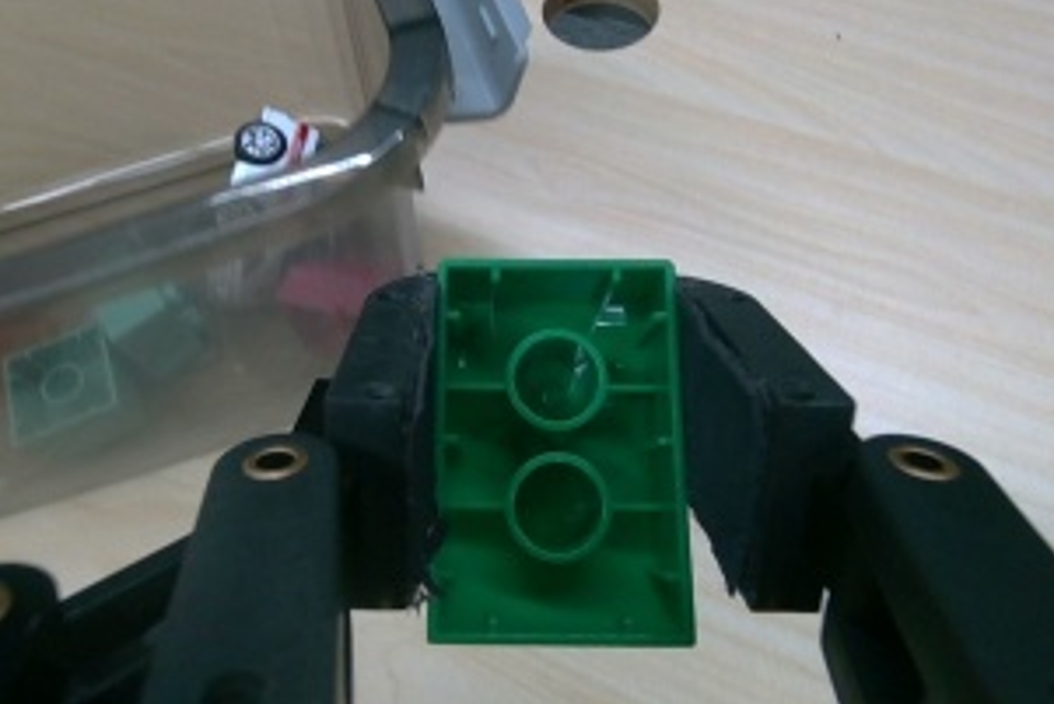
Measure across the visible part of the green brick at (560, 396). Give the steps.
Actual span ~ 4.4 cm
Edges: (560, 264), (560, 642)
Span in pixels = 642 - 264 = 378 px
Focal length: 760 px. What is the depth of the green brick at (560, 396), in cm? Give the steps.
Distance from the camera = focal length * actual span / span in pixels = 760 * 4.4 / 378 = 8.8 cm
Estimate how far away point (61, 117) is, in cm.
28.2
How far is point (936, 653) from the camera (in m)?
0.052
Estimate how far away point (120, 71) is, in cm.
27.3
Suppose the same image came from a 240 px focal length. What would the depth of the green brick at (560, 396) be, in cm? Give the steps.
Distance from the camera = focal length * actual span / span in pixels = 240 * 4.4 / 378 = 2.8 cm
